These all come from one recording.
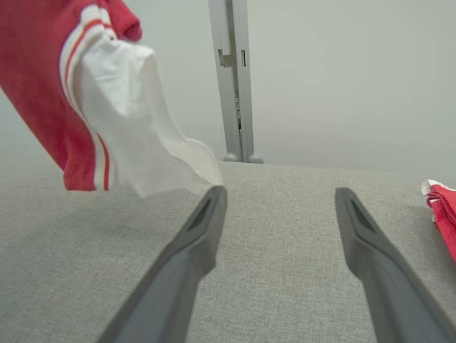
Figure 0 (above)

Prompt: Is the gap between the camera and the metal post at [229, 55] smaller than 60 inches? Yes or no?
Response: yes

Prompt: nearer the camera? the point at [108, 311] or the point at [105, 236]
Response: the point at [108, 311]

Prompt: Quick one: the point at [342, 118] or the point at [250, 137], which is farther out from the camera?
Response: the point at [250, 137]

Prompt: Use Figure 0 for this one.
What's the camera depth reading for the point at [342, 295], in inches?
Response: 8.2 inches

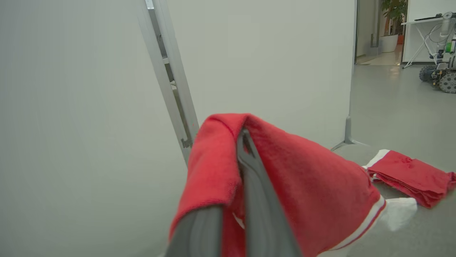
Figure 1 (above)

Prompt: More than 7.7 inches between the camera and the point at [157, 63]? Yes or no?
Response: yes

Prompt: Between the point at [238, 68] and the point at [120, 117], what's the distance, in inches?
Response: 15.7 inches

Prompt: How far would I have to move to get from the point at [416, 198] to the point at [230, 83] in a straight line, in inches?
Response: 22.3 inches

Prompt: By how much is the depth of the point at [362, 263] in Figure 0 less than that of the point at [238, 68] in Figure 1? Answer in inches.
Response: 20.6 inches

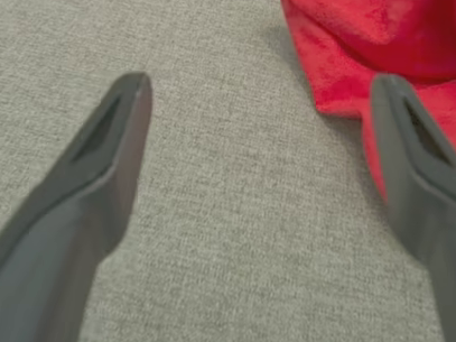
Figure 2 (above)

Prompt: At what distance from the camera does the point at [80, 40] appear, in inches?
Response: 9.5 inches

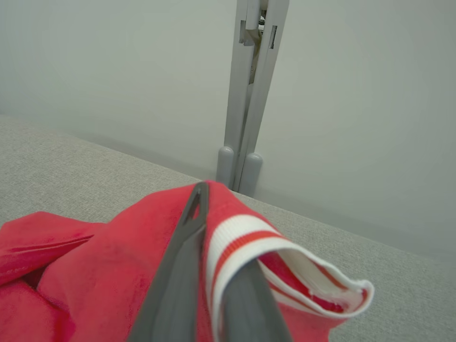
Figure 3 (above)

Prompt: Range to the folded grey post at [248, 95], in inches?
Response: 18.9 inches

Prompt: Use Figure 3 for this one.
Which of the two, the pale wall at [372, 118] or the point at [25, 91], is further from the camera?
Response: the point at [25, 91]

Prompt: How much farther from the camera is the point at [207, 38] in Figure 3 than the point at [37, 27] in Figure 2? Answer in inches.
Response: 7.1 inches

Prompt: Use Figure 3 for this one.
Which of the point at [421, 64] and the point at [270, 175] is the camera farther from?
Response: the point at [270, 175]

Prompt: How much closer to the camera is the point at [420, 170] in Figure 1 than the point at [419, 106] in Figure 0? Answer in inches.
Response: 5.6 inches

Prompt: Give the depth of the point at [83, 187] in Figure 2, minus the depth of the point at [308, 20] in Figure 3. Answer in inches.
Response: -11.4 inches

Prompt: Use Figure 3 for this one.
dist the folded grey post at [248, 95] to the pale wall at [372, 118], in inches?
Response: 8.8 inches

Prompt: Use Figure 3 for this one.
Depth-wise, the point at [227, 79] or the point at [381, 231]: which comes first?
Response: the point at [227, 79]

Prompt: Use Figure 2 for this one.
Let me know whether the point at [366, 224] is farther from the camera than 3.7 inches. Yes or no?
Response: yes

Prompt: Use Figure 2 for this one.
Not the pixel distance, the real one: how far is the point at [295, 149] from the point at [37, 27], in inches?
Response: 5.1 inches

